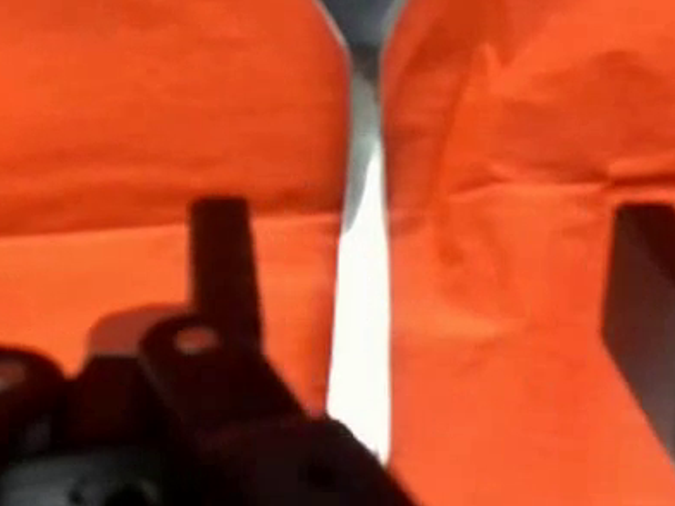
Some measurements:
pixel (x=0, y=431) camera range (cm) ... 10.8
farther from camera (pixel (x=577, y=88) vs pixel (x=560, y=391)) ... pixel (x=560, y=391)
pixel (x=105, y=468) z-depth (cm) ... 11.6
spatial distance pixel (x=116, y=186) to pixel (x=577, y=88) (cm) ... 7.0
